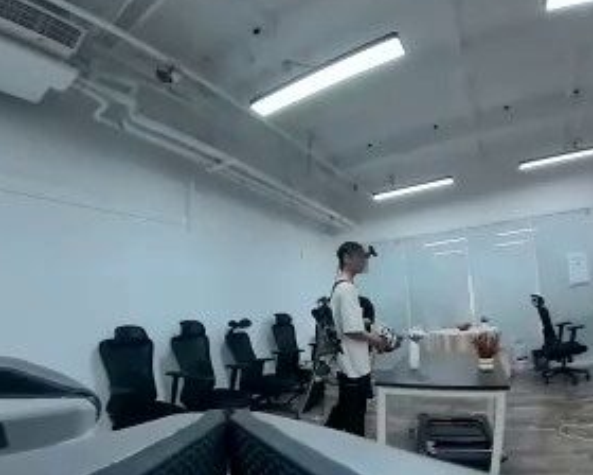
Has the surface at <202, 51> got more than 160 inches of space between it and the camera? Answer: no
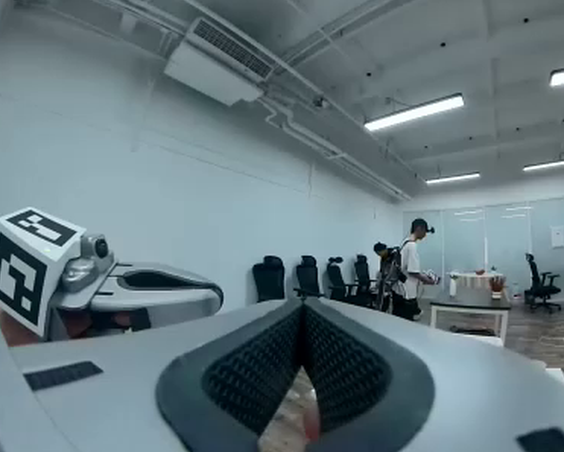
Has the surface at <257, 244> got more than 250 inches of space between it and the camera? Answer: no
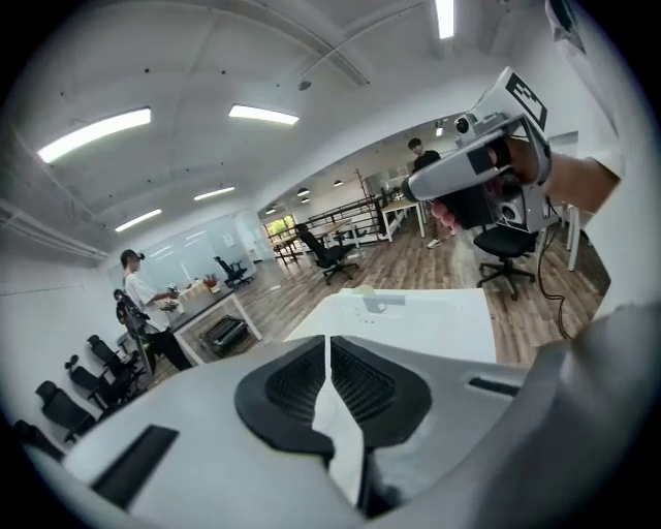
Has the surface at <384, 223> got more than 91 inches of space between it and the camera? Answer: yes
